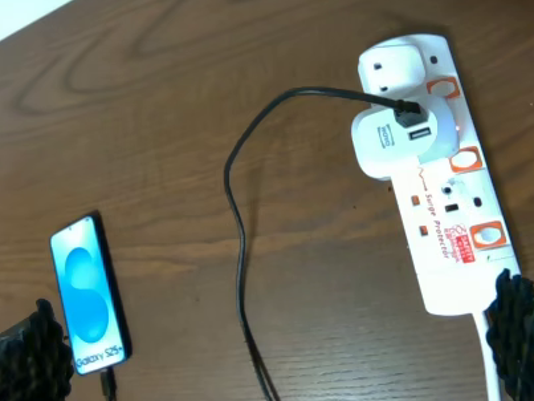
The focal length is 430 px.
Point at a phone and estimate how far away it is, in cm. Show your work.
Location: (96, 319)
Edge pixels: (75, 222), (105, 367)
Size in the image = sqrt((105 - 75)^2 + (367 - 222)^2) = 148 px
Actual size ≈ 15.7 cm
Distance = focal length * actual size / size in the image = 430 * 15.7 / 148 = 45.6 cm
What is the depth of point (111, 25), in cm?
50.0
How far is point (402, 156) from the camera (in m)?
0.289
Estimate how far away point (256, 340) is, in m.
0.378
